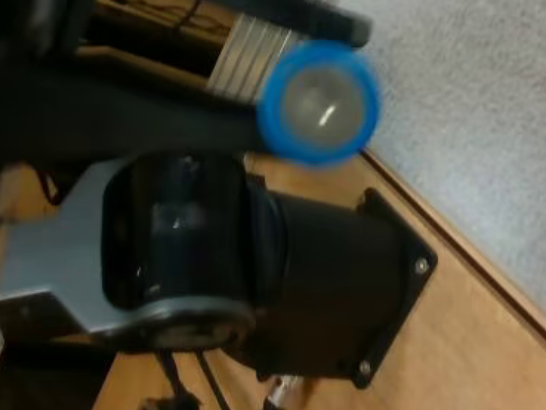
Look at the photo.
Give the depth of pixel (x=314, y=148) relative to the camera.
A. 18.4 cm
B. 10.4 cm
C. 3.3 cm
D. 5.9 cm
A
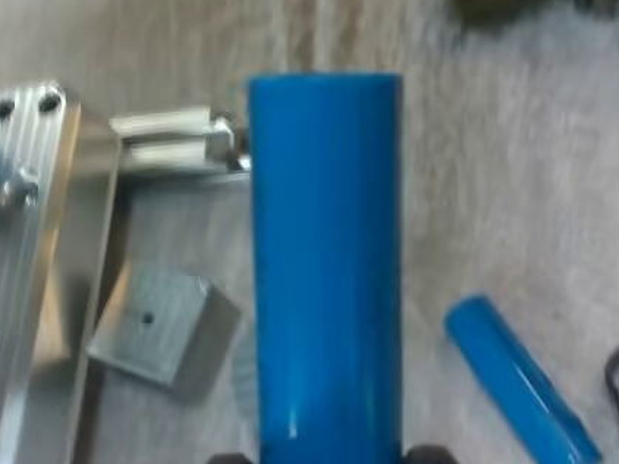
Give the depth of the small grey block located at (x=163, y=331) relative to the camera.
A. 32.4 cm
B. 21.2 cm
A
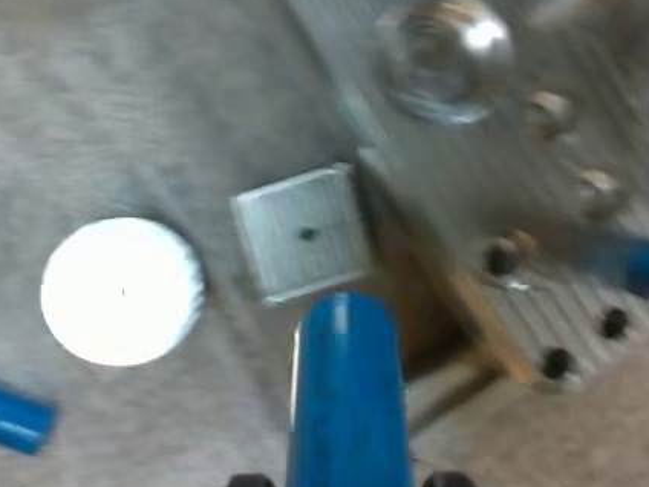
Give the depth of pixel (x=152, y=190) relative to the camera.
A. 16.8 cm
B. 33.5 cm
B
